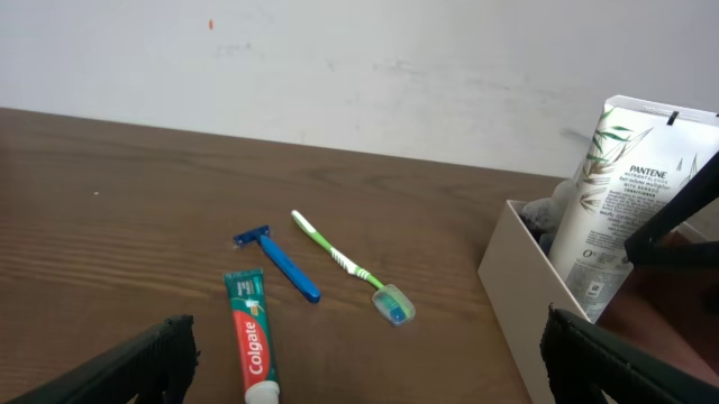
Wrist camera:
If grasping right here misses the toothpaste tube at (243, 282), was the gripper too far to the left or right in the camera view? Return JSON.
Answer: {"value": "right"}
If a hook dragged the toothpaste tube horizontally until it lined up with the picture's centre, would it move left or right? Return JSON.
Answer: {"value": "right"}
